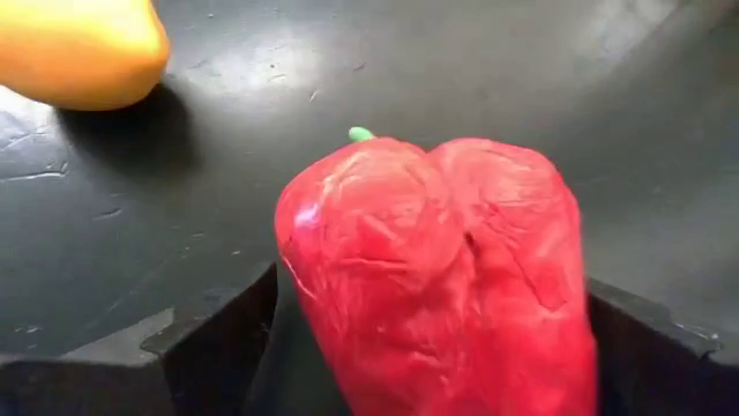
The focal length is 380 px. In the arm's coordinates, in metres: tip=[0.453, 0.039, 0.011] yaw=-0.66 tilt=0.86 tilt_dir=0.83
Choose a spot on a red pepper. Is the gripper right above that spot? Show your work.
Red pepper: pixel (445, 279)
Where the gripper would land: (407, 277)
Offset right in the image ≈ 0.002 m
Offset up in the image ≈ -0.012 m
Image right, in the arm's axes = (cos(yaw), sin(yaw)) = (cos(-0.66), sin(-0.66)) = (0.790, -0.613)
Image up, in the arm's axes = (-sin(yaw), cos(yaw)) = (0.613, 0.790)
Move = offset right × image right + offset up × image up = 0.002 × (0.790, -0.613) + (-0.012) × (0.613, 0.790) = (-0.006, -0.011) m
New position = tip + move = (0.453, 0.039) + (-0.006, -0.011) = (0.447, 0.028) m
Distance to move = √((-0.006)² + (-0.011)²) = 0.013 m
Lined up (within 0.02 m)? 0.013 < 0.02, so yes
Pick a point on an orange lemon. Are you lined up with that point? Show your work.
Orange lemon: pixel (75, 52)
Where the gripper would land: (407, 277)
Offset right in the image ≈ -0.105 m
Offset up in the image ≈ 0.063 m
Image right, in the arm's axes = (cos(yaw), sin(yaw)) = (cos(-0.66), sin(-0.66)) = (0.790, -0.613)
Image up, in the arm's axes = (-sin(yaw), cos(yaw)) = (0.613, 0.790)
Move = offset right × image right + offset up × image up = -0.105 × (0.790, -0.613) + 0.063 × (0.613, 0.790) = (-0.044, 0.114) m
New position = tip + move = (0.453, 0.039) + (-0.044, 0.114) = (0.409, 0.153) m
Distance to move = √((-0.044)² + 0.114²) = 0.122 m
Lined up (within 0.02 m)? 0.122 ≥ 0.02, so no
